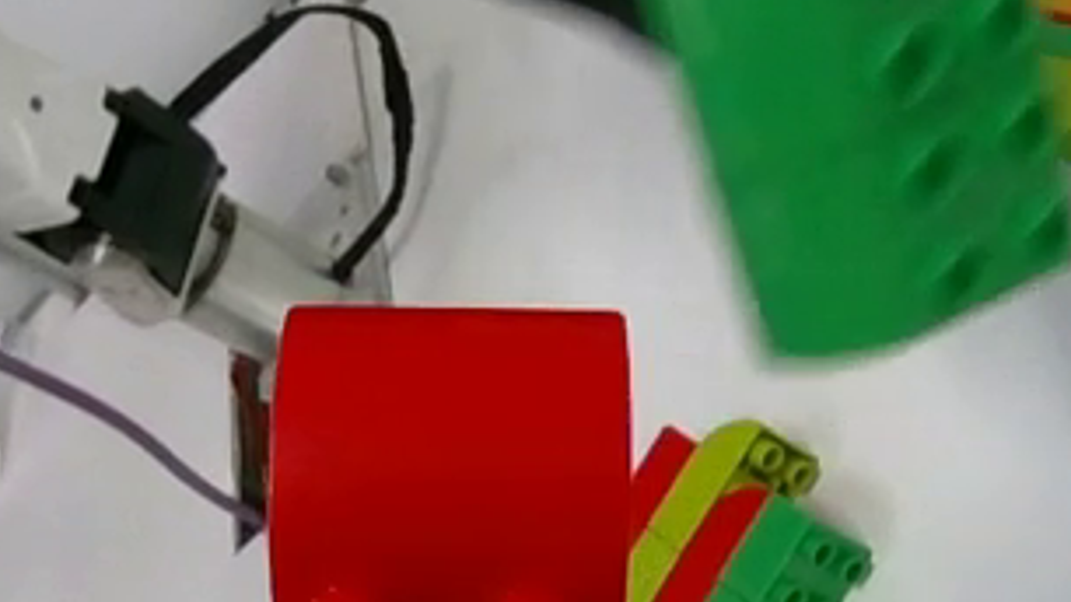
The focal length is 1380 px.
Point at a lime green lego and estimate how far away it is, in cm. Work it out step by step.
Location: (852, 33)
Edges: (712, 166), (1037, 44)
Span in pixels = sqrt((1037 - 712)^2 + (166 - 44)^2) = 347 px
Actual span: about 4.5 cm
Distance from the camera = focal length * actual span / span in pixels = 1380 * 4.5 / 347 = 17.9 cm
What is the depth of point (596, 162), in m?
0.601
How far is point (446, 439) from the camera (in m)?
0.118
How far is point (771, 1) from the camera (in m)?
0.183
